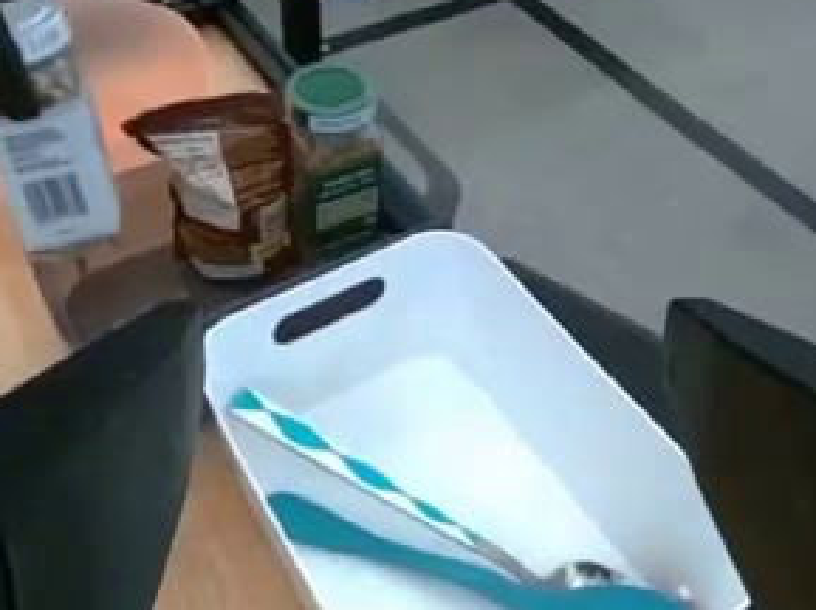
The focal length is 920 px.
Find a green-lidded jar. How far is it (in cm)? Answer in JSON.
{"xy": [337, 151], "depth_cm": 45.3}
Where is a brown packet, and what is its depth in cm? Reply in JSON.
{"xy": [221, 187], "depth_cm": 45.1}
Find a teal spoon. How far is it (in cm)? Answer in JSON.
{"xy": [478, 580], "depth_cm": 36.2}
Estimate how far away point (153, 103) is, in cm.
60.8
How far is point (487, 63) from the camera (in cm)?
216.4
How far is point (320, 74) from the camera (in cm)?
45.9
